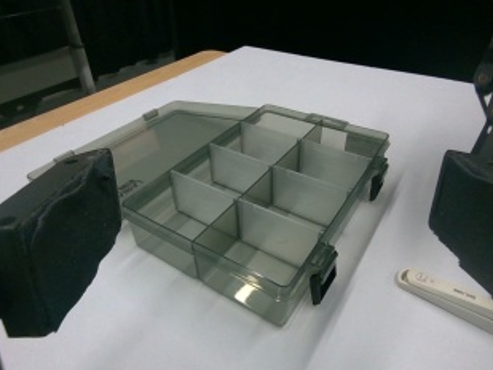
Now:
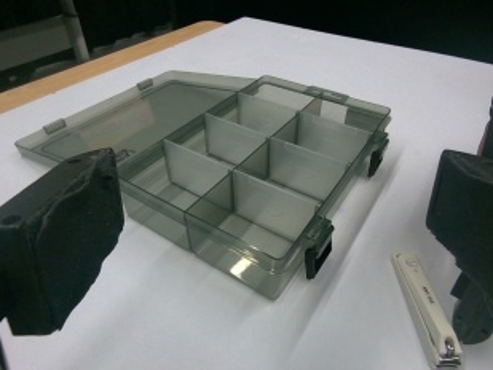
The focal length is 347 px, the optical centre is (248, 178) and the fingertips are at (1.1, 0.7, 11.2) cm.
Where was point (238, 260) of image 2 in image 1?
[242, 286]
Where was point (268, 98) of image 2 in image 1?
[270, 126]
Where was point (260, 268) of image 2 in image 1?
[266, 295]
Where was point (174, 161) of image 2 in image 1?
[180, 191]
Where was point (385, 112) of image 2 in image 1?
[383, 137]
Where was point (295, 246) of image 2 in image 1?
[301, 272]
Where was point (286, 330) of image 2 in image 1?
[294, 356]
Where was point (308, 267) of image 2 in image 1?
[314, 292]
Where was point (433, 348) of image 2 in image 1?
out of view
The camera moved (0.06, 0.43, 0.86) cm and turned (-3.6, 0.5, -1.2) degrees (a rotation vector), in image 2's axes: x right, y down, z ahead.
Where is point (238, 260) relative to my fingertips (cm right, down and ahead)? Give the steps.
Match in image 1: (242, 286)
Lens distortion: small
Corrected for the turn = (242, 286) rotated by (3.6, -0.5, 1.2) degrees = (237, 262)
Shift in y = 262 − 260 = 2 px, too small to triangulate
Estimated depth ≈ 19.8 cm
Right of the camera = (x − centre x) × depth / focal length = (238 − 248) × 19.8 / 347 = -0.6 cm
Down from the camera = (y − centre y) × depth / focal length = (260 − 178) × 19.8 / 347 = 4.7 cm
From the fingertips = (right, down, depth) − fingertips = (-0.6, 4.7, 19.8) − (1.1, 0.7, 11.2) = (-1.7, 4.0, 8.6) cm
Is that point where the fingertips would close? no
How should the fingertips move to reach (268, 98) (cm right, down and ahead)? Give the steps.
Match in image 1: (270, 126)
Lens distortion: small
Corrected for the turn = (270, 126) rotated by (3.6, -0.5, 1.2) degrees = (269, 104)
Shift in y = 104 − 98 = 6 px, too small to triangulate
Estimated depth ≈ 34.6 cm
Right of the camera = (x − centre x) × depth / focal length = (268 − 248) × 34.6 / 347 = 2.0 cm
Down from the camera = (y − centre y) × depth / focal length = (98 − 178) × 34.6 / 347 = -8.0 cm
From the fingertips = (right, down, depth) − fingertips = (2.0, -8.0, 34.6) − (1.1, 0.7, 11.2) = (0.9, -8.7, 23.4) cm
Is that point where the fingertips would close? no
